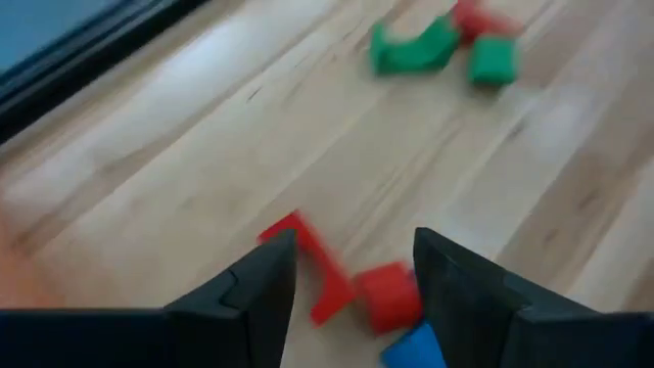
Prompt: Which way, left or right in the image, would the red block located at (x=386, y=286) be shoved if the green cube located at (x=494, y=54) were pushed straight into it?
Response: Left.

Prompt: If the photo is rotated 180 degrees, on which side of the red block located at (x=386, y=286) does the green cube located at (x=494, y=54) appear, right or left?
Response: Left.

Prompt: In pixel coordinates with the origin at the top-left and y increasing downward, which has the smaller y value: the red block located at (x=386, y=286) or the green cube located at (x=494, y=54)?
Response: The green cube.

